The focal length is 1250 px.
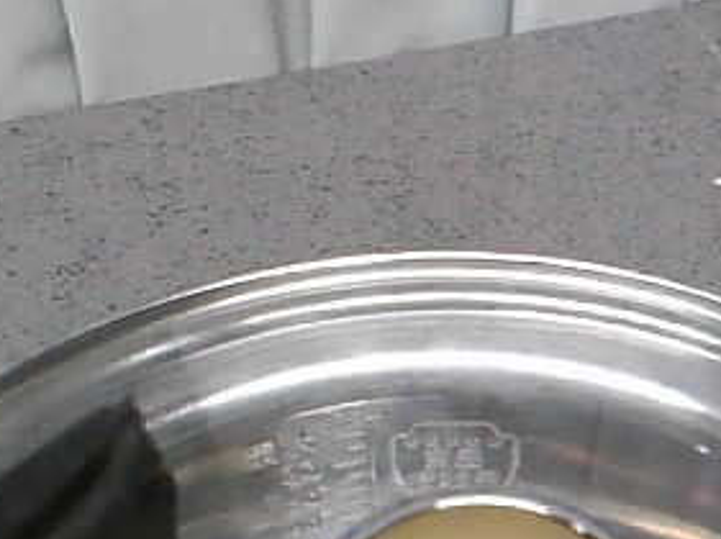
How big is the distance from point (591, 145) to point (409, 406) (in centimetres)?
29.0

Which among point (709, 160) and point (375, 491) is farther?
point (709, 160)

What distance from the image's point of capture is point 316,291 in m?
0.249

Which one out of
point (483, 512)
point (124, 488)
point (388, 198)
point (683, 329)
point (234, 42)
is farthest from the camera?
point (234, 42)

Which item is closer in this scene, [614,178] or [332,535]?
[332,535]

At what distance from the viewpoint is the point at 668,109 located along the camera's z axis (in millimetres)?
529

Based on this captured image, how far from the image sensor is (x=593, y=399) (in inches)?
9.45

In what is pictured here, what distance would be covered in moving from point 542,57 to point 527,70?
0.49 inches

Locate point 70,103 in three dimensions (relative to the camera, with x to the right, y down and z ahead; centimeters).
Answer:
(-11.6, -6.7, 53.1)

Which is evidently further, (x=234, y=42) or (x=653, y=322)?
(x=234, y=42)

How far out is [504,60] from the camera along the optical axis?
1.824ft

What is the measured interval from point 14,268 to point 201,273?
64mm

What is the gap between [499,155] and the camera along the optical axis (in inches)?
19.96

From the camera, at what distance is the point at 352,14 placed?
0.542 meters

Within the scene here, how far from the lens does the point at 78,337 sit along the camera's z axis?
0.246 metres

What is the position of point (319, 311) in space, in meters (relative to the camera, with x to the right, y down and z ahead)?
(-0.008, 0.008, 0.246)

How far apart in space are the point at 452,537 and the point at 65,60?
0.410 meters

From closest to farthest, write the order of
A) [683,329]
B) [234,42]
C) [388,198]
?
1. [683,329]
2. [388,198]
3. [234,42]

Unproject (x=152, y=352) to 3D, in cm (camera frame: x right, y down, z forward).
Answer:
(-3.8, 1.5, 24.3)

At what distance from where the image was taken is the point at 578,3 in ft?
1.884

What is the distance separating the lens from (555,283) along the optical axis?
24.8 cm

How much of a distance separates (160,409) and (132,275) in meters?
0.225

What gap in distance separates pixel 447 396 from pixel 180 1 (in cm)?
30.9
